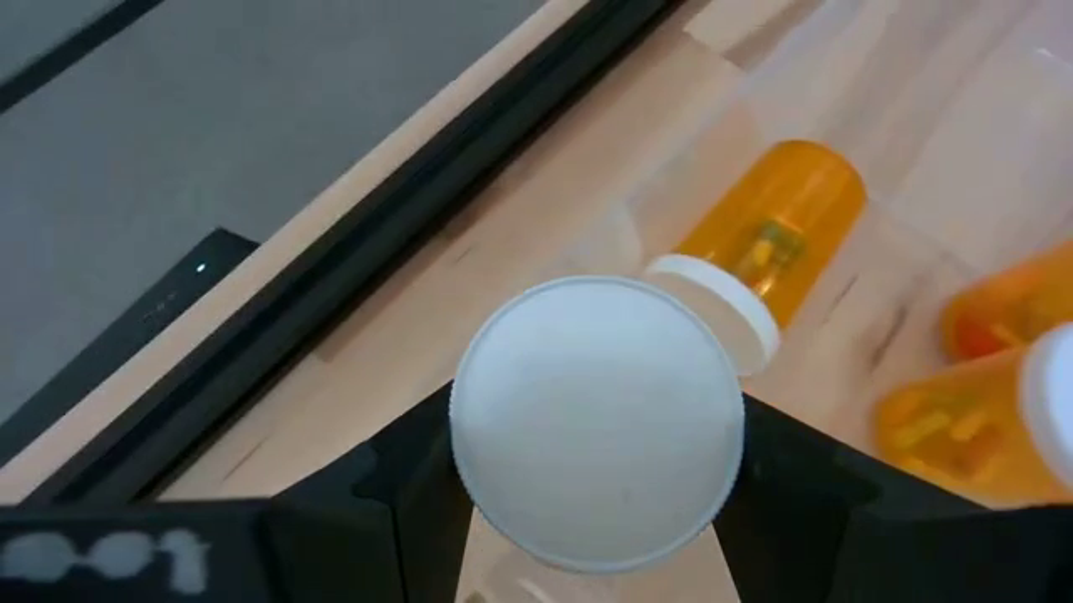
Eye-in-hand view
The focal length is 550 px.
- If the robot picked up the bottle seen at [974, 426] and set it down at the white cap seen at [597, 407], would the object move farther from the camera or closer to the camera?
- Closer
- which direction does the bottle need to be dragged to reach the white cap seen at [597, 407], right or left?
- Left
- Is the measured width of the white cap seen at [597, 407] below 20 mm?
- Nope
